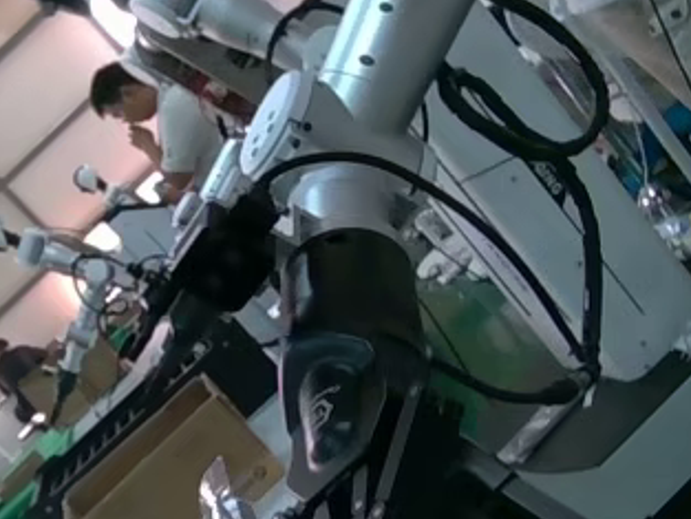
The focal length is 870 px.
please estimate depth for the spot at 120,500
=> about 118cm
please estimate depth for the spot at 16,36
=> about 664cm
please estimate depth for the spot at 96,453
=> about 161cm
please estimate depth for the spot at 312,12
=> about 141cm
please estimate depth for the spot at 539,467
=> about 167cm
please estimate depth for the spot at 67,58
=> about 672cm
How far away from the viewer does the spot at 491,54 sit?
=> about 161cm
How long would a straight line from the spot at 67,58 to the spot at 96,453 be?
=> about 572cm
